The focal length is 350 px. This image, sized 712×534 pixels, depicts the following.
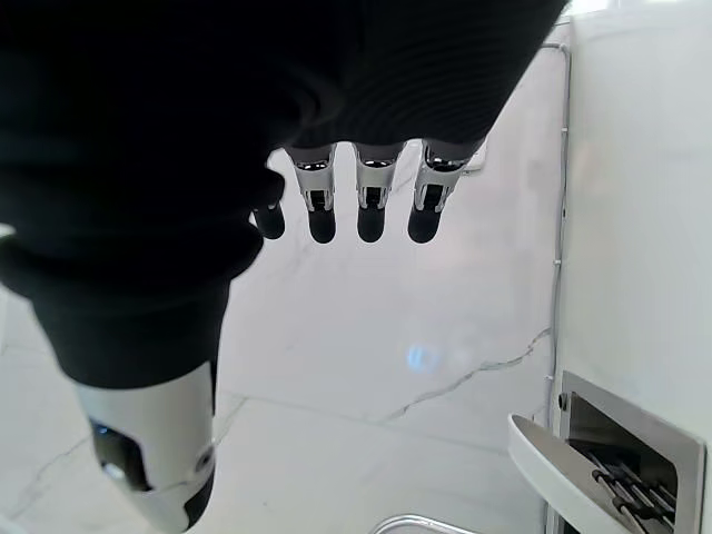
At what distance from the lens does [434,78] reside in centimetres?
7.3

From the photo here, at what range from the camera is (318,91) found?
6.7cm

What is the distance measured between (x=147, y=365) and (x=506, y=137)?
2.581 feet

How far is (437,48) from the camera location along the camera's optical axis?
66 mm

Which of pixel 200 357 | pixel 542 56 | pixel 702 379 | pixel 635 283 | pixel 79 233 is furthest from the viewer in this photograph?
pixel 542 56

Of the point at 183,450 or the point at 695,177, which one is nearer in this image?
the point at 183,450

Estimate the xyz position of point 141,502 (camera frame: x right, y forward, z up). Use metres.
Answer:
(-0.042, 0.076, -0.047)

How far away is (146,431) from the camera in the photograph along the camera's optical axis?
67 millimetres

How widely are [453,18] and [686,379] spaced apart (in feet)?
1.11

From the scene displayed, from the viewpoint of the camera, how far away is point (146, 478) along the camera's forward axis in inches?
2.78

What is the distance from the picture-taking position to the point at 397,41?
64mm

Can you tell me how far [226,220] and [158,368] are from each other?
1.15 inches

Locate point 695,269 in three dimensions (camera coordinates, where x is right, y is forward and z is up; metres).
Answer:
(0.275, 0.270, 0.012)

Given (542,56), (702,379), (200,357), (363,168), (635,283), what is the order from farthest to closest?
(542,56)
(635,283)
(702,379)
(363,168)
(200,357)

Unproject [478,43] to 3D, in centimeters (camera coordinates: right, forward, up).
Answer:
(2.6, 6.5, 4.5)

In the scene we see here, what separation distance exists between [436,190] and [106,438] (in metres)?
0.16

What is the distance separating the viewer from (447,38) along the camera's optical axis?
0.209 ft

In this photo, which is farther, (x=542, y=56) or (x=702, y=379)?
(x=542, y=56)

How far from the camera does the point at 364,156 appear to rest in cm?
13.6

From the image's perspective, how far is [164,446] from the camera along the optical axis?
70mm

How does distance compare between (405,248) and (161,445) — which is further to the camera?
(405,248)

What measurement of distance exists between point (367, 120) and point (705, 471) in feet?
0.85
